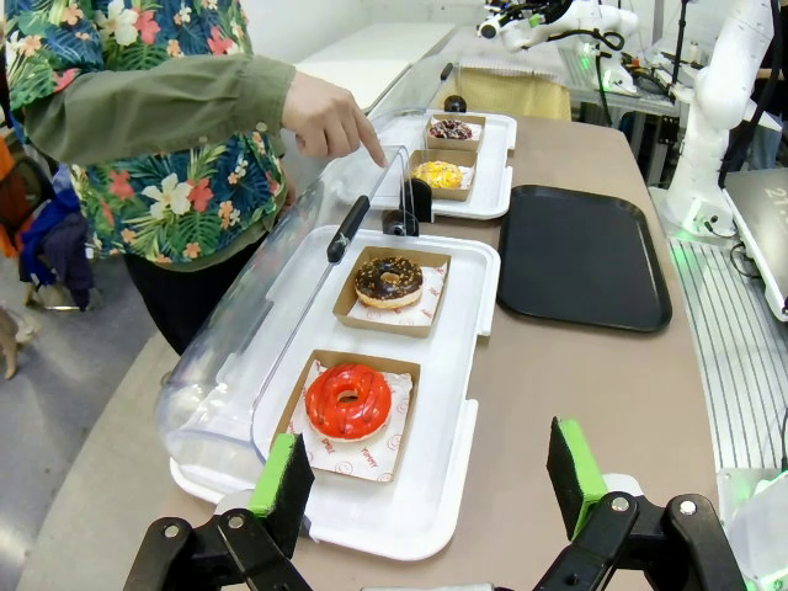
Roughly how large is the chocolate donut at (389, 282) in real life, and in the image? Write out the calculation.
Physical size ≈ 9.1 cm
Edge pixels: (355, 283), (422, 283)
Size in pixels = 422 - 355 = 67 px
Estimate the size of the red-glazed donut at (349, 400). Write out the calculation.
Physical size ≈ 9.1 cm
Edge pixels: (305, 402), (390, 402)
Size in pixels = 390 - 305 = 85 px
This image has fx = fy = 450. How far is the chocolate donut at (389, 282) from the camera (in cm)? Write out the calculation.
Depth = focal length * physical size / size in pixels = 450 * 9.1 / 67 = 61.1 cm
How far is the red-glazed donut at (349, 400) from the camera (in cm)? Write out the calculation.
Depth = focal length * physical size / size in pixels = 450 * 9.1 / 85 = 48.2 cm
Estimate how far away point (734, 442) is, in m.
0.54
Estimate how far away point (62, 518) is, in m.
1.16
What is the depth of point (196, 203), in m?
0.65
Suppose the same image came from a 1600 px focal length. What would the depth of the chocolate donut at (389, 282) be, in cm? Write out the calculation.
Depth = focal length * physical size / size in pixels = 1600 * 9.1 / 67 = 217.3 cm
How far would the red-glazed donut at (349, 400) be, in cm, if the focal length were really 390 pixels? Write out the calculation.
Depth = focal length * physical size / size in pixels = 390 * 9.1 / 85 = 41.8 cm
